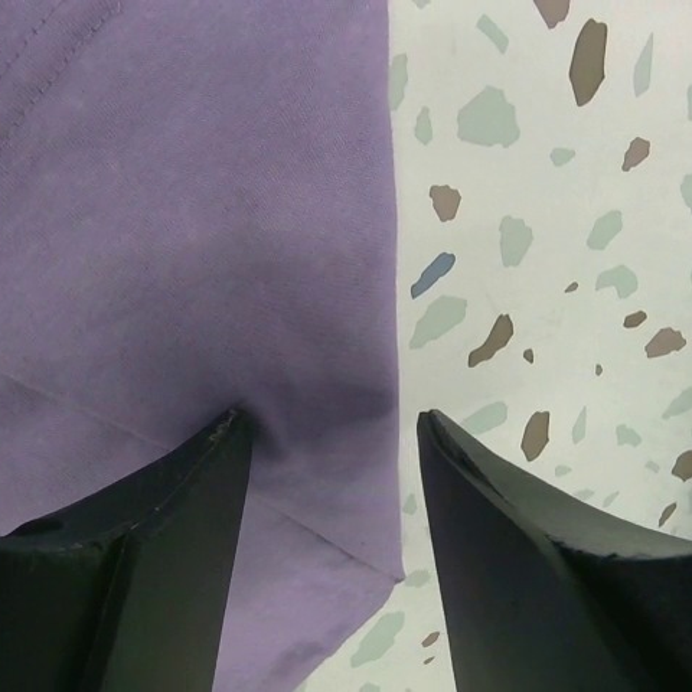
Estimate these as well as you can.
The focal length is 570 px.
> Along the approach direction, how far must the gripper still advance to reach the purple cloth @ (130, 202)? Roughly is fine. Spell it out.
twenty-one millimetres
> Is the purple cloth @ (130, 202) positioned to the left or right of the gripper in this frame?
left
